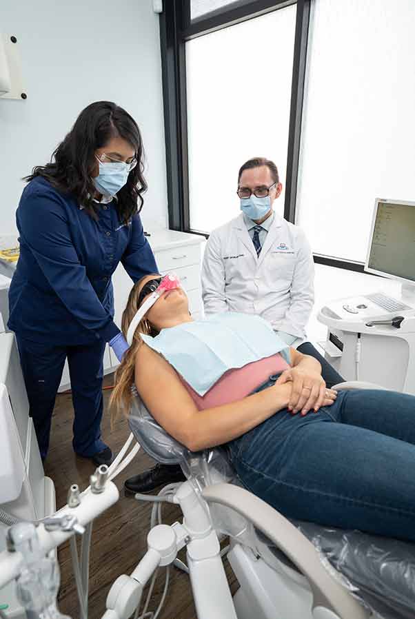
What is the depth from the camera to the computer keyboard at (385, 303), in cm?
174.4
